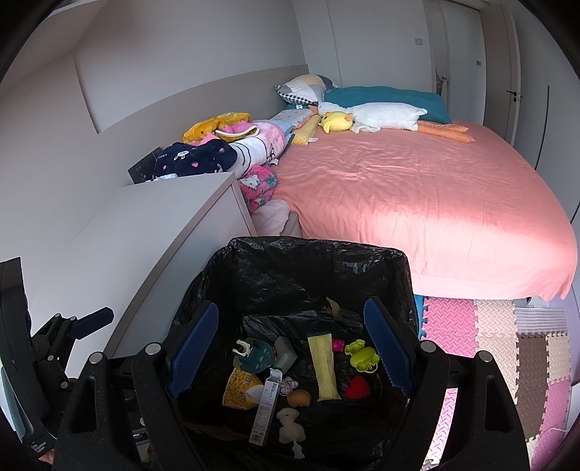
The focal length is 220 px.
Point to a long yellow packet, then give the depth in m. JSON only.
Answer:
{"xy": [323, 365], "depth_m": 0.367}

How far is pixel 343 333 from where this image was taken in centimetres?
43.8

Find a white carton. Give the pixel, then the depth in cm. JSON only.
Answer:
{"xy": [266, 409], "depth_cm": 32.7}

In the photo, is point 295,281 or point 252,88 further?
point 252,88

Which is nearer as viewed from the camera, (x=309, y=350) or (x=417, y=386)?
(x=417, y=386)

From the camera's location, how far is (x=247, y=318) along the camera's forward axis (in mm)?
477

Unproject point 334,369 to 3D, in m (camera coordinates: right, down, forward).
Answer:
(0.084, 0.245, 0.383)

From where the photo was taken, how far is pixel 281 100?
157.7 cm

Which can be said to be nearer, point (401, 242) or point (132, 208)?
point (132, 208)

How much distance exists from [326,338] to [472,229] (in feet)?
2.129

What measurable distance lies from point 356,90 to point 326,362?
1.855m

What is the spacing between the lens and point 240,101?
3.650 feet

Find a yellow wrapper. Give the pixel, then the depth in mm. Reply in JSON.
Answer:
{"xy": [241, 392], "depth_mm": 368}

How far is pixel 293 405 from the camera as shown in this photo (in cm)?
33.9

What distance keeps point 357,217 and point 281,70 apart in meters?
1.664

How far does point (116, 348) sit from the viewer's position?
0.195m

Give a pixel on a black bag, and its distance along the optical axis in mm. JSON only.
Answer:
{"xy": [307, 261], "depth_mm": 372}

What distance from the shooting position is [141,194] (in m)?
0.469

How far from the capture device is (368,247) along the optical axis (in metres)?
0.320

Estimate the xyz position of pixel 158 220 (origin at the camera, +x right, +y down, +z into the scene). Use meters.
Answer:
(-0.242, -0.044, 0.351)

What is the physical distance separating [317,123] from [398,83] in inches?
65.79

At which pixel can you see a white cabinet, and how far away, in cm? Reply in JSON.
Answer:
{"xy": [144, 232], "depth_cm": 33.4}

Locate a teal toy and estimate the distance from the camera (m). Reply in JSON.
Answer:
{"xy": [255, 357], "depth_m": 0.407}
